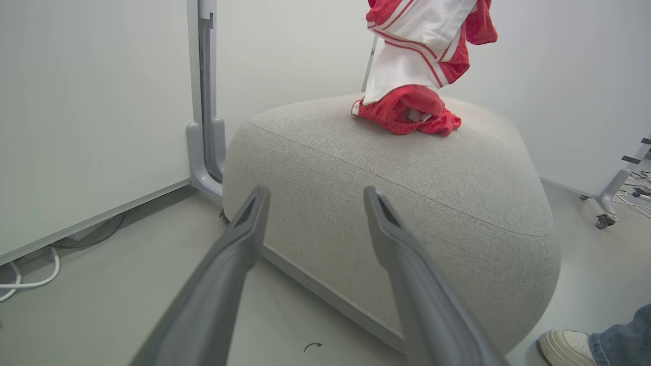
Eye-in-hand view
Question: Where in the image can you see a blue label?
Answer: I can't answer that: there isn't a blue label in the photo.

